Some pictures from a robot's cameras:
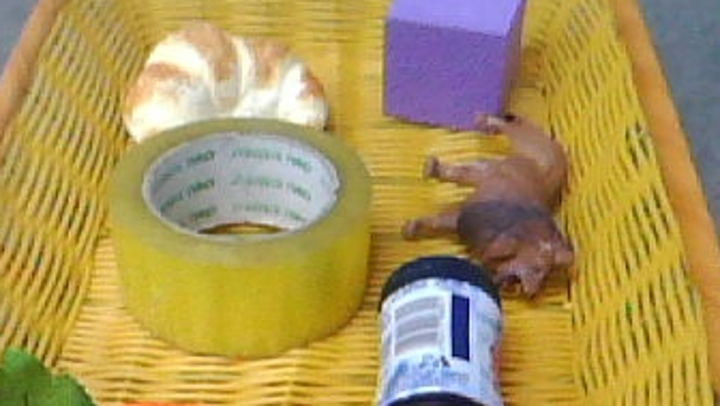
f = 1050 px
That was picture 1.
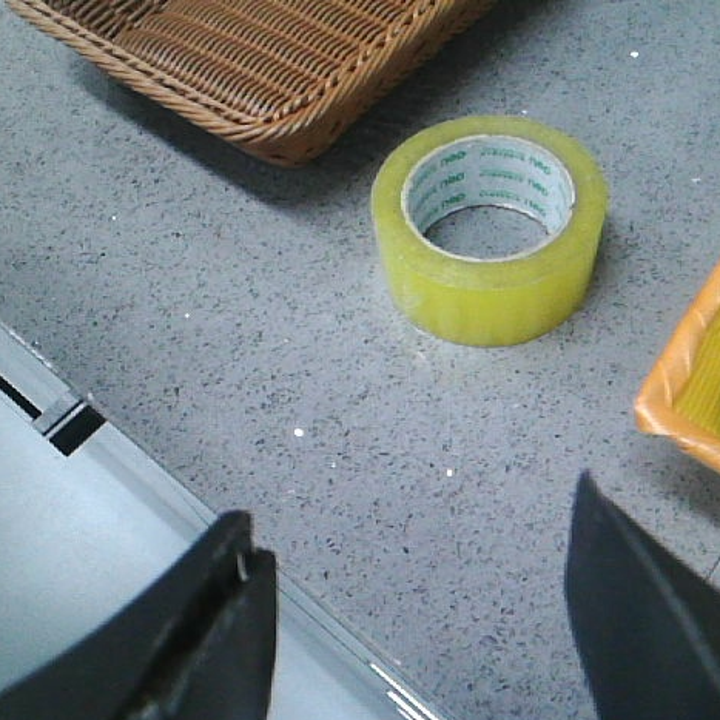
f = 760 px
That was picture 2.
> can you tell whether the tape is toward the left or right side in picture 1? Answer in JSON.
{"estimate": "left"}
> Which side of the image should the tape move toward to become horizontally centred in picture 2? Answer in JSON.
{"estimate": "left"}
